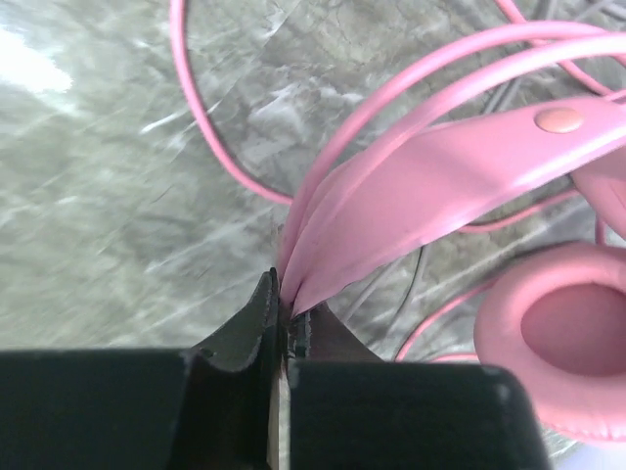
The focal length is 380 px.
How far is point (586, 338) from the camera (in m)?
0.181
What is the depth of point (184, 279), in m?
0.180
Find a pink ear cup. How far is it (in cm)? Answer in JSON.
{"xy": [551, 322], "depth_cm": 19.2}
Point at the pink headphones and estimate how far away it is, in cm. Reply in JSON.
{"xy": [355, 220], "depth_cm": 11.0}
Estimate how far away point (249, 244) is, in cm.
18.1
